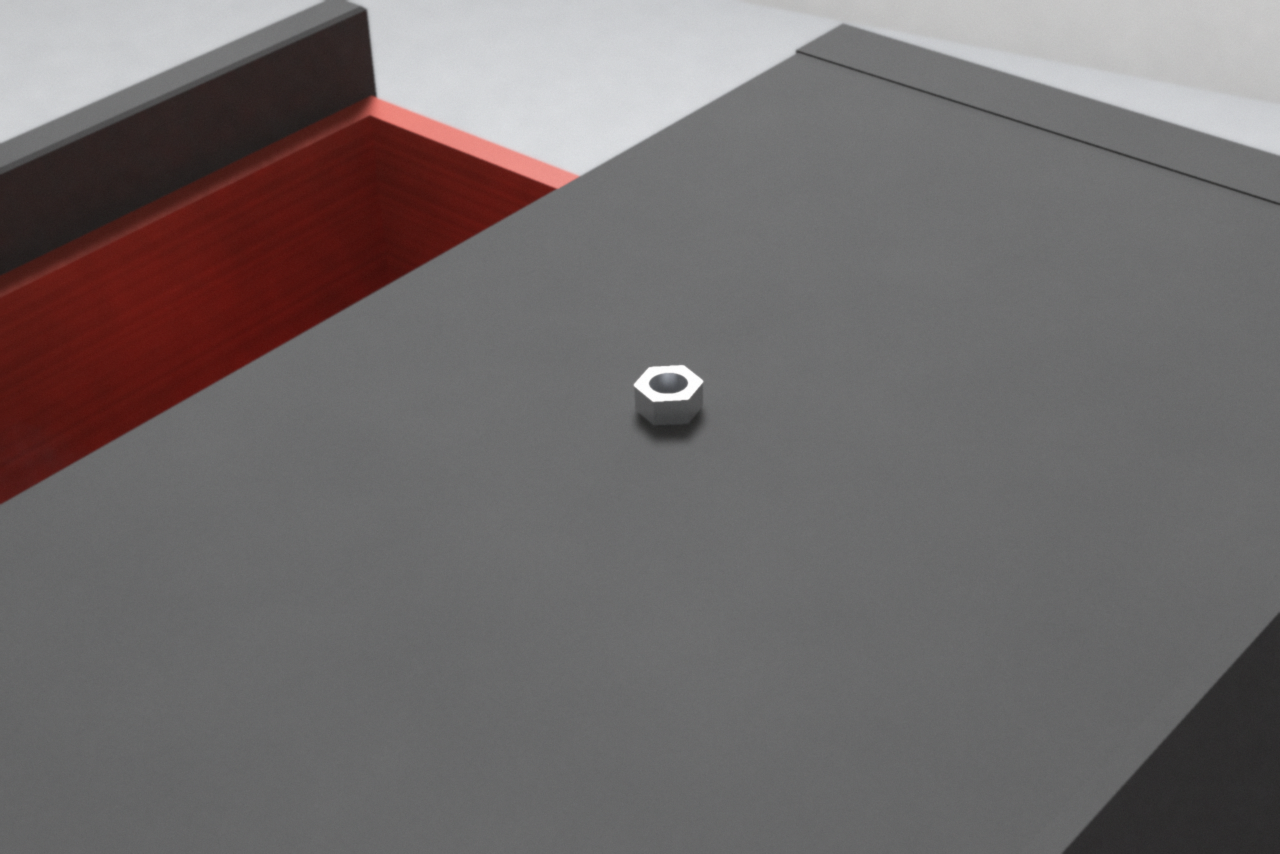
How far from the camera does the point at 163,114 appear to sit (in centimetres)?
48.5

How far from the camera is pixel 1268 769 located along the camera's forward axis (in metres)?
0.32

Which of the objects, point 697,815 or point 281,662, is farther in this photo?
point 281,662

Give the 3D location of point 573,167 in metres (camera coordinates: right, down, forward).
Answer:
(-0.102, -0.396, 3.151)

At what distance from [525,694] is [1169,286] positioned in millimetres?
149

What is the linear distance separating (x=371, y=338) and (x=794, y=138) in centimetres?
10.5

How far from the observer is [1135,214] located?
0.39m

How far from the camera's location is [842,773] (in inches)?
10.53

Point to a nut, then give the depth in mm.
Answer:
[668,395], 331 mm

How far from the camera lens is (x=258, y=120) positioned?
1.669 feet

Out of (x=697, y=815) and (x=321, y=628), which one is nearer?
(x=697, y=815)

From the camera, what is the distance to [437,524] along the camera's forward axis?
12.33 inches

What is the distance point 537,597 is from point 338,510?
0.126 ft

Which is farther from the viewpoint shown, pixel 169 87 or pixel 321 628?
pixel 169 87

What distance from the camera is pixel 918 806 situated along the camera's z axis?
0.860 ft

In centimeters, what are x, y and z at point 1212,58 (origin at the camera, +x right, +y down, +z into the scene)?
(90.8, -58.4, 327.1)

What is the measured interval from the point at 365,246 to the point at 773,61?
2.96 metres

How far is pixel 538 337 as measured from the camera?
1.167 feet
